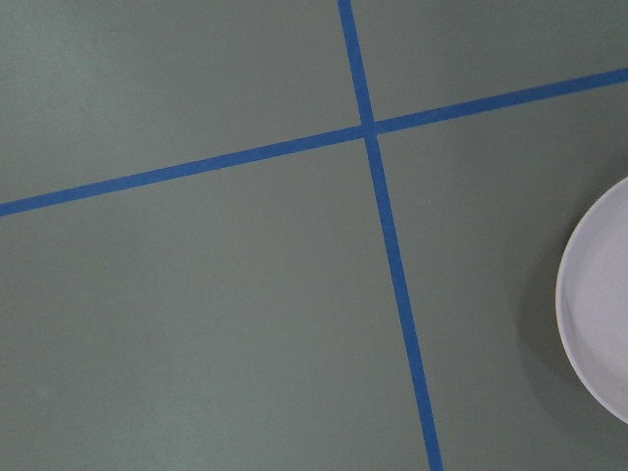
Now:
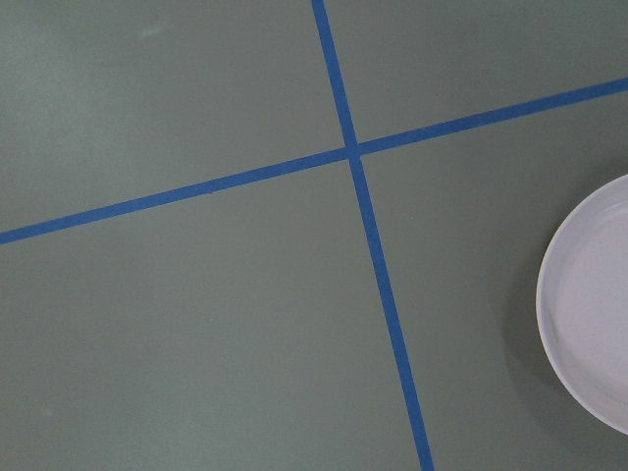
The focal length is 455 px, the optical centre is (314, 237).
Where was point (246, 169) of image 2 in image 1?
[257, 145]
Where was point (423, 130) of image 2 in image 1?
[444, 110]
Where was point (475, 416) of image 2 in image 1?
[486, 408]
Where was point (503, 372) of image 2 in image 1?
[517, 364]
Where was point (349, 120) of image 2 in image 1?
[367, 96]
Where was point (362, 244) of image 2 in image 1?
[376, 228]
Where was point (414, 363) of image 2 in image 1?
[425, 352]
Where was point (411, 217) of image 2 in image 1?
[428, 201]
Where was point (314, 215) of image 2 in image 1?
[326, 196]
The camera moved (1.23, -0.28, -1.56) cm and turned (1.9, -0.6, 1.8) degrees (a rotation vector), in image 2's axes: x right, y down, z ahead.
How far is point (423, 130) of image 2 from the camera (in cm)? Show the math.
Match in image 1: (444, 110)
Lens distortion: small
With the camera's turn undone = (444, 110) rotated by (-1.9, 0.6, -1.8) degrees = (444, 122)
Shift in x = 444 - 423 = 21 px
Pixels from centre = 444 - 314 = 130 px
Depth = (focal length * move right - pixels from centre * move ahead) / shift = (455 * 1.23 - 130 * (-1.56)) / 21 = (559.65 - (-202.8)) / 21 = 762.45 / 21 = 36.3 cm
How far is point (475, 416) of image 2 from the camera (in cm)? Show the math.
Match in image 1: (486, 408)
Lens distortion: small
With the camera's turn undone = (486, 408) rotated by (-1.9, 0.6, -1.8) degrees = (499, 420)
Shift in x = 499 - 475 = 24 px
Pixels from centre = 499 - 314 = 185 px
Depth = (focal length * move right - pixels from centre * move ahead) / shift = (455 * 1.23 - 185 * (-1.56)) / 24 = (559.65 - (-288.6)) / 24 = 848.25 / 24 = 35.3 cm
